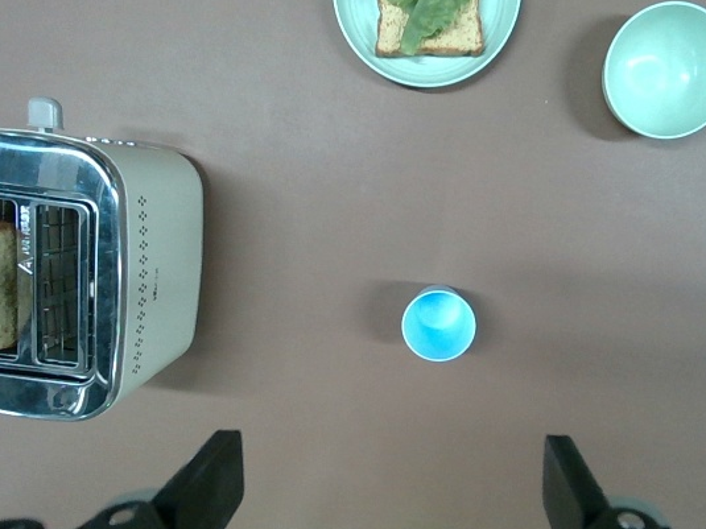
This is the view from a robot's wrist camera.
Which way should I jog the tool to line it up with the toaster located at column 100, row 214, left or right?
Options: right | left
left

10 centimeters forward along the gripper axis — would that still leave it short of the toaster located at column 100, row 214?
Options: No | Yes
Yes

